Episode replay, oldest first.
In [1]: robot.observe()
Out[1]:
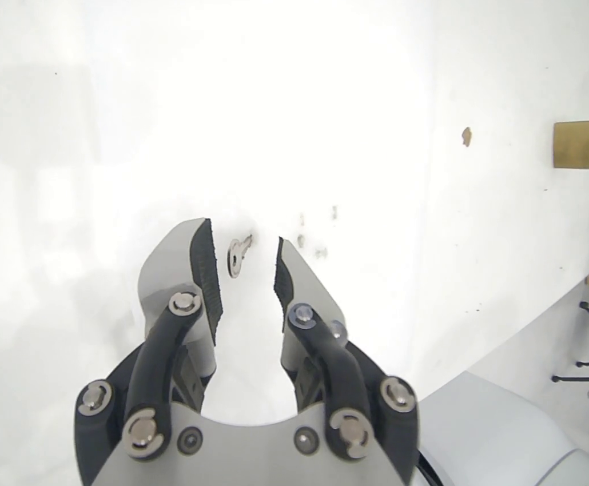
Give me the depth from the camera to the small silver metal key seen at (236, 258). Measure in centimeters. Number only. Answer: 15.0
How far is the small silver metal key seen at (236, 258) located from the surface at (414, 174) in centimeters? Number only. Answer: 14.3
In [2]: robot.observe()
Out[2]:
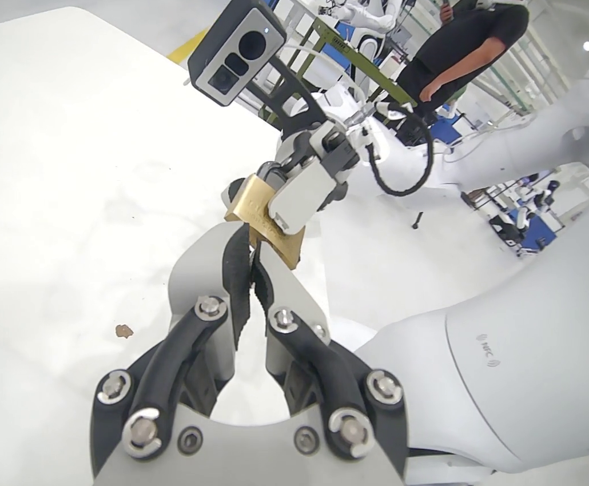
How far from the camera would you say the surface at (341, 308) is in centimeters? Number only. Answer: 159.0
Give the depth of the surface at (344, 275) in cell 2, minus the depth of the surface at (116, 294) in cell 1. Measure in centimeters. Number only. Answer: 167.8
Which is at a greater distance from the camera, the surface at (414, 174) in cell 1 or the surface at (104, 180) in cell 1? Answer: surface at (414, 174) in cell 1
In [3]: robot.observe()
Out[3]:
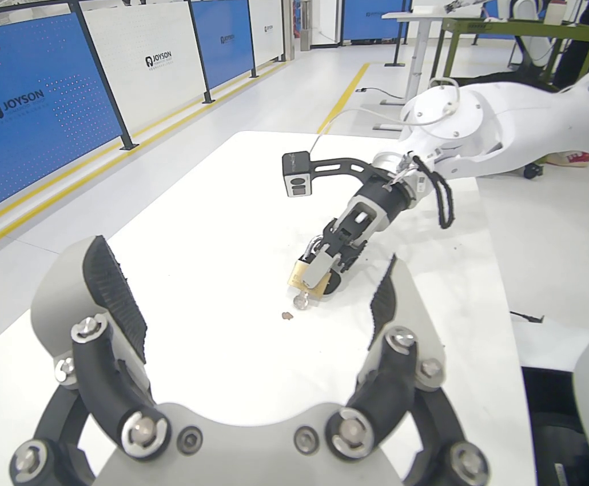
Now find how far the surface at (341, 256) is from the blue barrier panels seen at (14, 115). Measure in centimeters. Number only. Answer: 234.1
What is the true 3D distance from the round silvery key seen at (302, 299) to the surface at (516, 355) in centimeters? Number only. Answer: 23.1
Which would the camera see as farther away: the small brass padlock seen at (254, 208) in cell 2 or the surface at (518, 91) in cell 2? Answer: surface at (518, 91) in cell 2
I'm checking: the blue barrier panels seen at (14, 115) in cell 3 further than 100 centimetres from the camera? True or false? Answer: true
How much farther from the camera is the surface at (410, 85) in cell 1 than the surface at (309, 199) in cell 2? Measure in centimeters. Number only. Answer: 4.3
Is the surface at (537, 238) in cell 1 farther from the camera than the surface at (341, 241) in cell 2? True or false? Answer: false
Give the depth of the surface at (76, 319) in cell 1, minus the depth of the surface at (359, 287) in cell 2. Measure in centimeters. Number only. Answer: -172.3
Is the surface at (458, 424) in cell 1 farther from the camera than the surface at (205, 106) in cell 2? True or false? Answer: false
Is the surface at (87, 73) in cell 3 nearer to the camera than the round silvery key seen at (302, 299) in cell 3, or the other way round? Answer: round silvery key seen at (302, 299) in cell 3
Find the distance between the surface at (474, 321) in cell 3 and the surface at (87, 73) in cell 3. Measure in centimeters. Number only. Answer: 276.7
